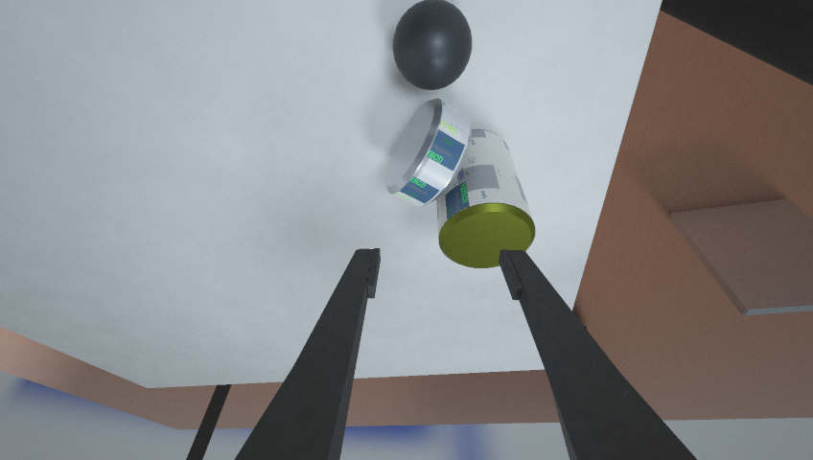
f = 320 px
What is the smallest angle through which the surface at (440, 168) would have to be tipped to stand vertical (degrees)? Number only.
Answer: 66
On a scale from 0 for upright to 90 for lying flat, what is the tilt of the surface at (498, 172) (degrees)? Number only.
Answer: 0
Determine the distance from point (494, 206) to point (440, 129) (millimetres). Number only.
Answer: 66
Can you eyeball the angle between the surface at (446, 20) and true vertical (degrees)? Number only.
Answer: 38
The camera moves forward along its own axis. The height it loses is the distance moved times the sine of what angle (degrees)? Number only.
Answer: 43
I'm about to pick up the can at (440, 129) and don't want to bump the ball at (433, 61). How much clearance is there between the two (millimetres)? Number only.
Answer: 9
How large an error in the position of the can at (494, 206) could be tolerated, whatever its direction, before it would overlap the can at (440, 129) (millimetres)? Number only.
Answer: 5
